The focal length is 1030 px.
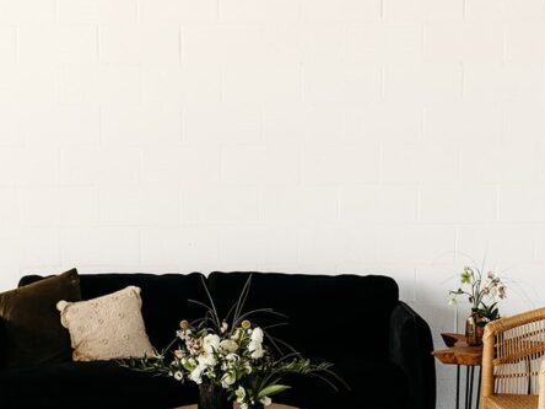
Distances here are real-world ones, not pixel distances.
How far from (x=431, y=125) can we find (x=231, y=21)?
3.99 ft

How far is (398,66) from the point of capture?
568 centimetres

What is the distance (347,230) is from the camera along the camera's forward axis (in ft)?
18.7

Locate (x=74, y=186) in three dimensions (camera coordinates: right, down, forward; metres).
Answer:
(-1.08, -0.10, 5.62)

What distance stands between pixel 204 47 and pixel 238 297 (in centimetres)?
137

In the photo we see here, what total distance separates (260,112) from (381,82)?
2.19 ft

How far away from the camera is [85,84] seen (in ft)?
18.3

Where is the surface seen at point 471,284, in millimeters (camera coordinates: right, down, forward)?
(1023, 413, 5363)

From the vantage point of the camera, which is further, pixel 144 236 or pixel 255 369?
pixel 144 236

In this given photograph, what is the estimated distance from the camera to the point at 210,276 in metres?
5.40

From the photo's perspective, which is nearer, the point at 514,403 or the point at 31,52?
the point at 514,403

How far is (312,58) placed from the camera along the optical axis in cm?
566

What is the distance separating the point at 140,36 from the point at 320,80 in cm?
100

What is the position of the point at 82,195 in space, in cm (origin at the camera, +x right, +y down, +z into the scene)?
(-104, -5, 563)

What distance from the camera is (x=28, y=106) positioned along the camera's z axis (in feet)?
18.3

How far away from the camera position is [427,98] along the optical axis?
570cm

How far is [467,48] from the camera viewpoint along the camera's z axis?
5.70 meters

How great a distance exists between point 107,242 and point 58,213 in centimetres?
31

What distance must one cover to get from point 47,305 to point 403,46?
2.34m

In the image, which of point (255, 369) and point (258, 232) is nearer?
point (255, 369)

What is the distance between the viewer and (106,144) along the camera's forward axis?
562 cm
